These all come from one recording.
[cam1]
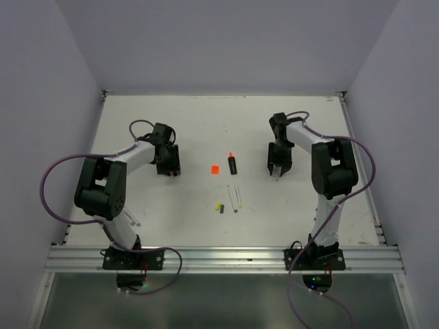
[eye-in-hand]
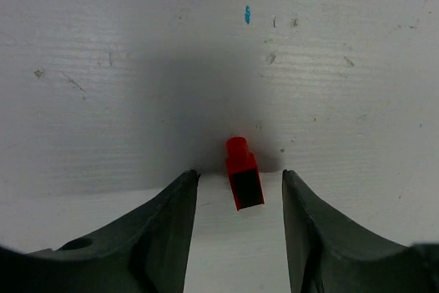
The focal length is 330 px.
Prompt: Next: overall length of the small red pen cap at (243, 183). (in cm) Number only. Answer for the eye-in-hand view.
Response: 3.3

